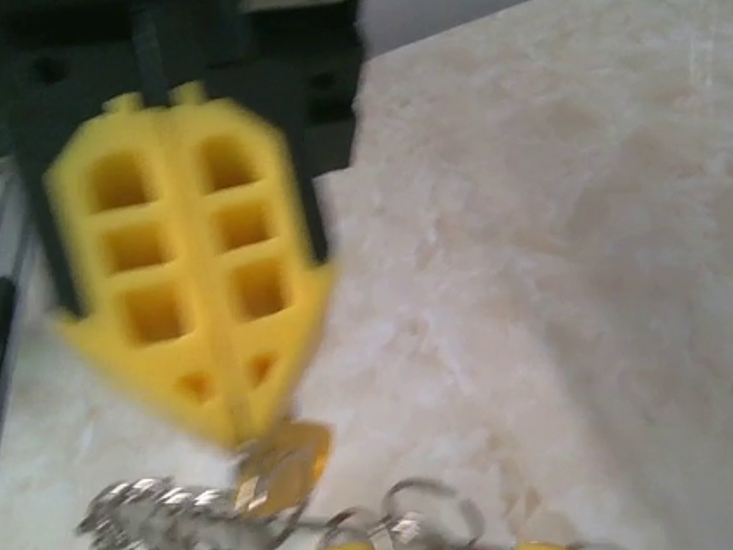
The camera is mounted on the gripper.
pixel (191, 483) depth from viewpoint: 36.8 centimeters
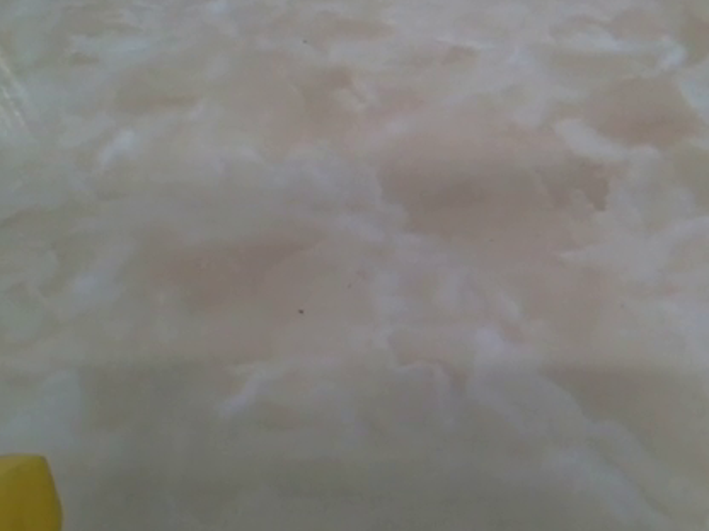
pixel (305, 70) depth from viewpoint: 24.8 centimeters
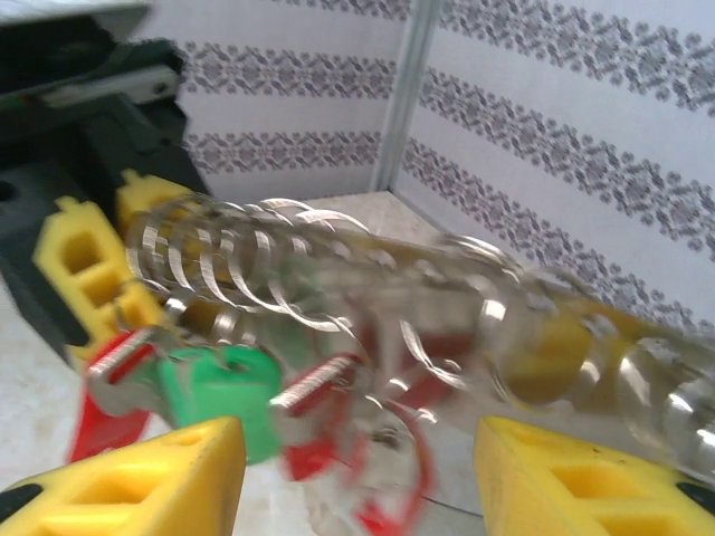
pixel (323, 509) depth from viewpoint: 35.8 centimeters
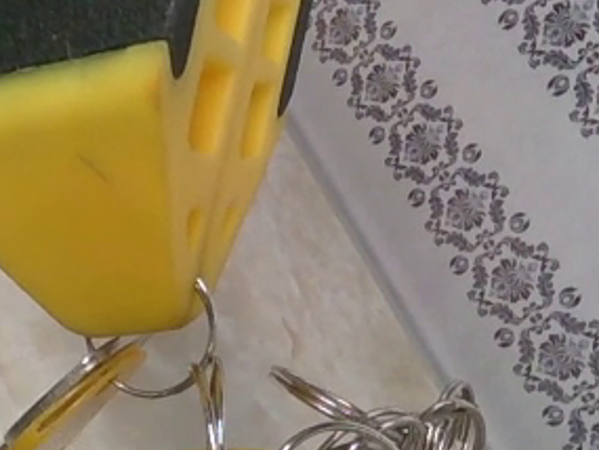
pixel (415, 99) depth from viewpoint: 63.8 centimeters
